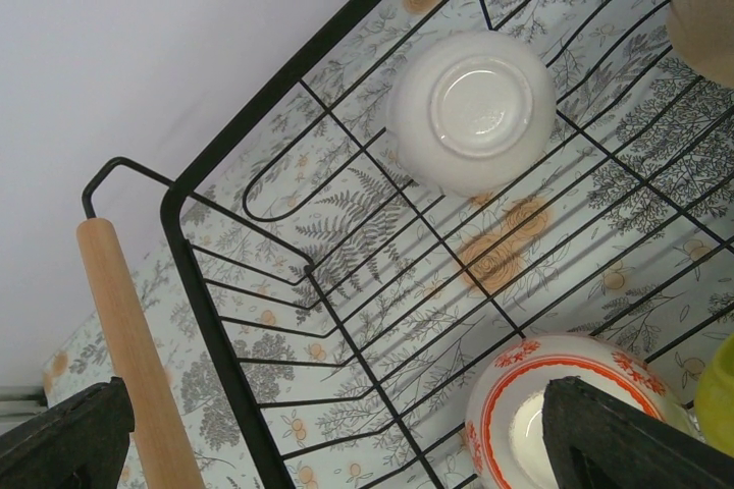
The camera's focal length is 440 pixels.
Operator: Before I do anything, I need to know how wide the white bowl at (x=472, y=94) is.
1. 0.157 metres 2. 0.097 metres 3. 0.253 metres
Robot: 2
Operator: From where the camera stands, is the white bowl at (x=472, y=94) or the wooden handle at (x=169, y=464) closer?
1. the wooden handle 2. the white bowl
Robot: 1
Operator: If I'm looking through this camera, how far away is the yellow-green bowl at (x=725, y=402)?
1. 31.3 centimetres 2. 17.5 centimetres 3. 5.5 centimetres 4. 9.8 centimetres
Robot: 2
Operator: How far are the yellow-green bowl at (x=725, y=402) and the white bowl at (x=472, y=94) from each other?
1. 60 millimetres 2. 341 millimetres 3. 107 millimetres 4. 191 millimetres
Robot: 4
